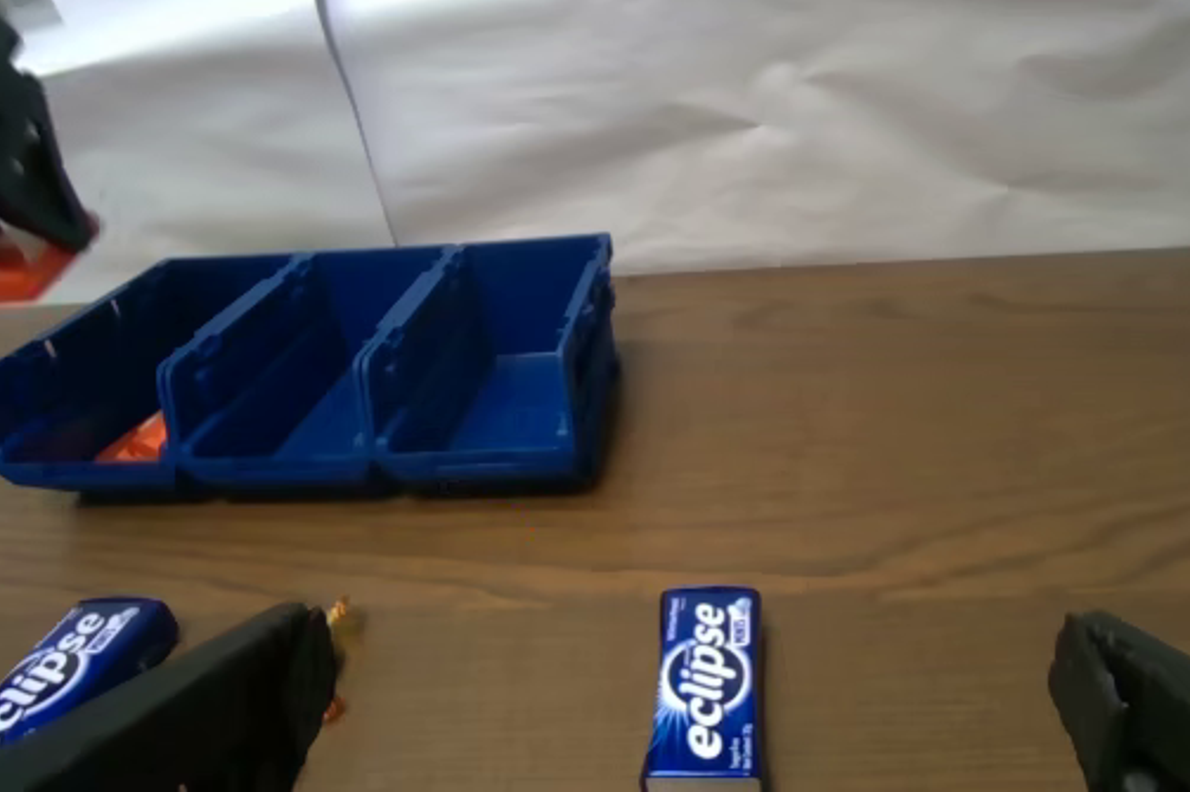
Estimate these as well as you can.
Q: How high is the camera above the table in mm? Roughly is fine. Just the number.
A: 248
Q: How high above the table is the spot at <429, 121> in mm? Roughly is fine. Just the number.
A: 135
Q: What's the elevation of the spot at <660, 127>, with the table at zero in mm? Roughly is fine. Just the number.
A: 119
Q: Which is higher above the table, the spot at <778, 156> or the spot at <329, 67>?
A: spot at <329, 67>
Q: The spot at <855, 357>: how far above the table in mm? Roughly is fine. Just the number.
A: 0
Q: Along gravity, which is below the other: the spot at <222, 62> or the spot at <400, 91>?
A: spot at <400, 91>
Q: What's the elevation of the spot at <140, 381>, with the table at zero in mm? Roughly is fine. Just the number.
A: 34
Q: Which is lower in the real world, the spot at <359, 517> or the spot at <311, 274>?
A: spot at <359, 517>
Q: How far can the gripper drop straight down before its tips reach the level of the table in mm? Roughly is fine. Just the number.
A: 171
